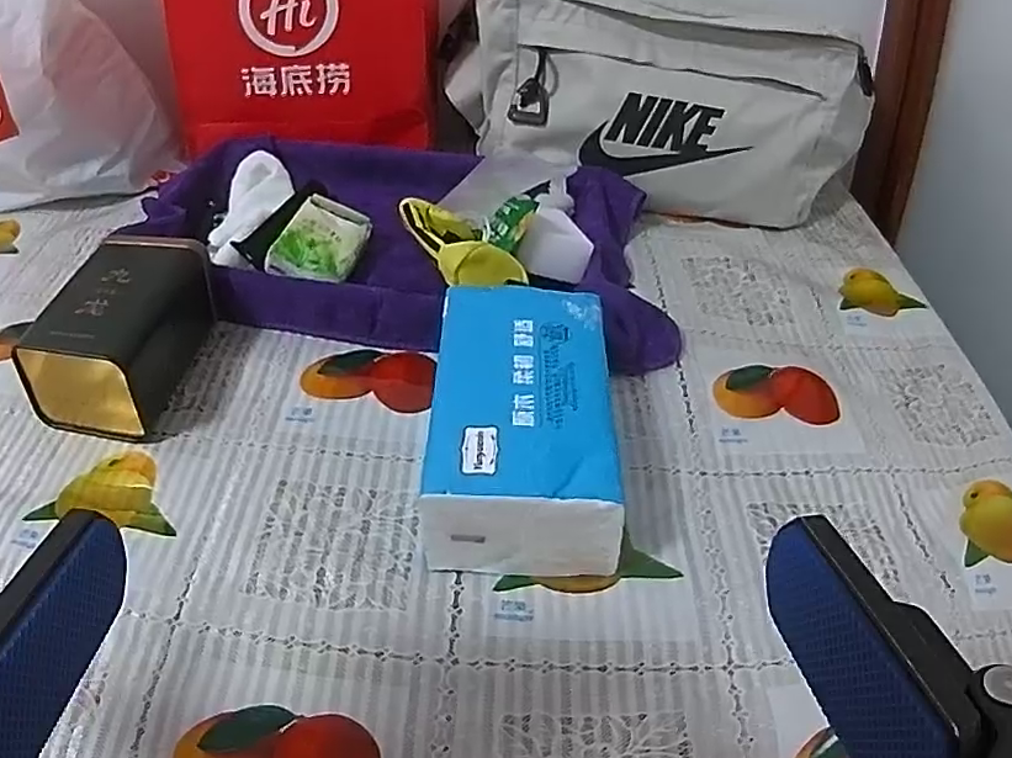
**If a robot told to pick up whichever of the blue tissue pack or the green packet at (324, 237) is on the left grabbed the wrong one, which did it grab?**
the blue tissue pack

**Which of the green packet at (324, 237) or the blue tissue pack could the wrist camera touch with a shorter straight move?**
the blue tissue pack

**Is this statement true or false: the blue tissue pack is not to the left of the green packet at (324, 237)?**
true

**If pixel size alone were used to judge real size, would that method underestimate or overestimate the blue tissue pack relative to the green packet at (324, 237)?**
overestimate

